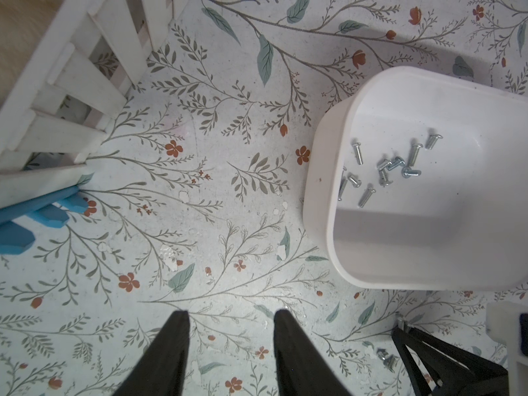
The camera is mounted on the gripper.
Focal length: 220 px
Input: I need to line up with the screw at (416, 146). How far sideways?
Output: right 193 mm
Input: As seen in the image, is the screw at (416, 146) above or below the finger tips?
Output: above
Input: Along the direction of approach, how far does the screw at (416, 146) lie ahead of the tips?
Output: 172 mm
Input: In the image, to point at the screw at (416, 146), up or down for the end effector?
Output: up
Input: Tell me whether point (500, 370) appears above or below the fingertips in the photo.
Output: below
